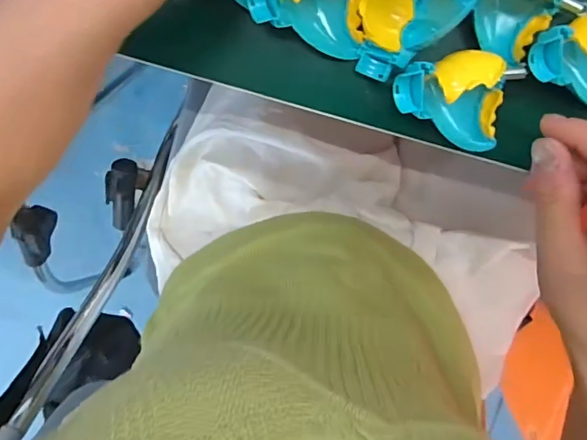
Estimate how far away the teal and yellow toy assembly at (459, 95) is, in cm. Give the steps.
Endpoints: (392, 83), (495, 128)
Physical span ≈ 6.3 cm
Apparent span = √((495 − 392)² + (128 − 83)²) = 112 px
Focal length ≈ 480 px
Distance from the camera = focal length × physical span ÷ apparent span = 480 × 6.3 ÷ 112 = 27.0 cm
